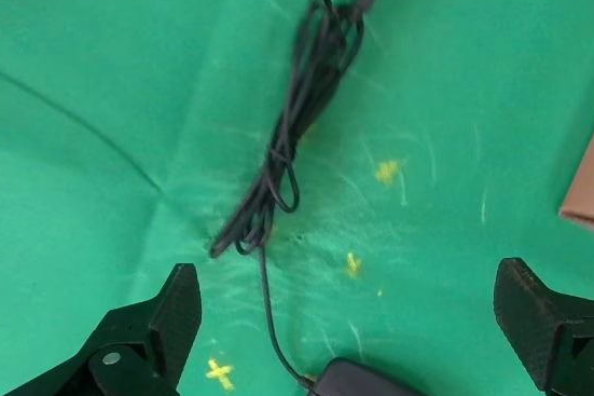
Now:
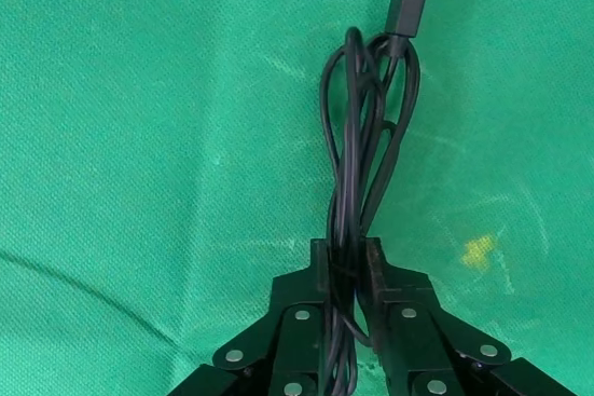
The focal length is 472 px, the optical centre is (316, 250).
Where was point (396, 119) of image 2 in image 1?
[341, 64]
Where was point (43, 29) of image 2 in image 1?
out of view
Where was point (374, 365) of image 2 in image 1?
[301, 236]
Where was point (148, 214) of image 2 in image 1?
[158, 90]
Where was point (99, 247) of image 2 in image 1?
[118, 107]
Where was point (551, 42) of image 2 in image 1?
[461, 33]
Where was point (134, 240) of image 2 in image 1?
[144, 107]
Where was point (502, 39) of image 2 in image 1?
[429, 22]
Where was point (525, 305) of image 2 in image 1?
[411, 216]
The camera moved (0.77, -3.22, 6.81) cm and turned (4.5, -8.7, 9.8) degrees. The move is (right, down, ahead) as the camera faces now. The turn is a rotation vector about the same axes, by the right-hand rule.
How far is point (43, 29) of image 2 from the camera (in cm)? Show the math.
Match in image 1: out of view, so can't triangulate
Depth by eye ≈ 13.9 cm
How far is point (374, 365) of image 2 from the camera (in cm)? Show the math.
Match in image 1: (301, 236)
Lens distortion: small
With the camera's turn undone = (301, 236) rotated by (-4.5, 8.7, -9.8) degrees = (374, 270)
Parallax in y = 270 - 365 = -95 px
Pixels from centre = 270 - 250 = 20 px
Depth = (focal length · move down - pixels from centre · move ahead) / parallax = (472 · (-3.22) - 20 · 6.81) / (-95) = (-1519.84 - 136.2) / (-95) = -1656.04 / (-95) = 17.4 cm
